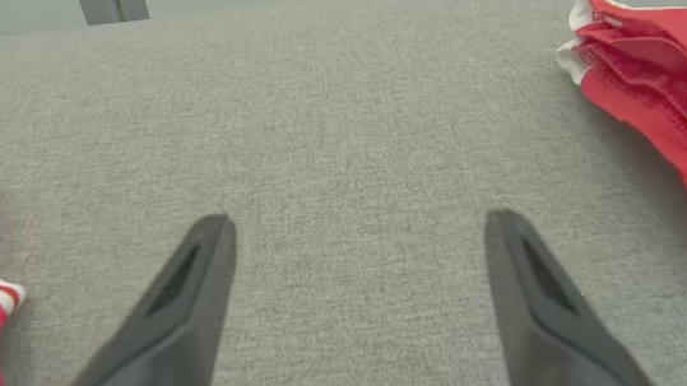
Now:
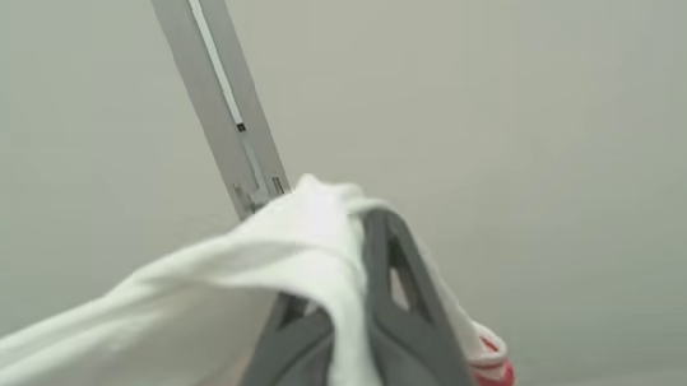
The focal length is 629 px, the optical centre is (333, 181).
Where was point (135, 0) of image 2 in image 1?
out of view
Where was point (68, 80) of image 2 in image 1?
out of view
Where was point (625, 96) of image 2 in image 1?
out of view
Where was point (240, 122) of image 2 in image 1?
out of view
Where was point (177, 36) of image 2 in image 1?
out of view
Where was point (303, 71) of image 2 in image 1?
out of view
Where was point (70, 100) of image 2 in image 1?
out of view
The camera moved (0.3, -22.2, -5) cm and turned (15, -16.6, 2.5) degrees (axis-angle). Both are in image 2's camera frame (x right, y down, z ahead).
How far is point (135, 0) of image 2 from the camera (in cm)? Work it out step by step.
Same point in image 1: out of view, so can't triangulate
Depth ≈ 70.7 cm
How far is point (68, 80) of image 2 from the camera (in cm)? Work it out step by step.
Same point in image 1: out of view, so can't triangulate
Depth ≈ 75.2 cm
